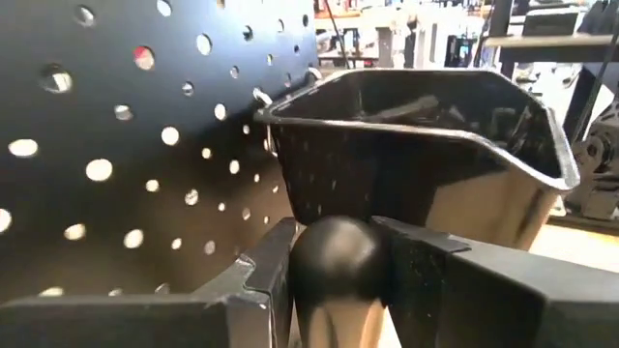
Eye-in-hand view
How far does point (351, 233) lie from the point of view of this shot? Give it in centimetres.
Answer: 8.5 centimetres
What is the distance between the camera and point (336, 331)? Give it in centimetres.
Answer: 8.5 centimetres
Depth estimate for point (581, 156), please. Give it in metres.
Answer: 0.417 metres
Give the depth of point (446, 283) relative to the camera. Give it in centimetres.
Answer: 6.0 centimetres
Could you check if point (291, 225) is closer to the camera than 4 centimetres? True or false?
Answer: false
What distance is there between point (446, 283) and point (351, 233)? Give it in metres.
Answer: 0.030 metres
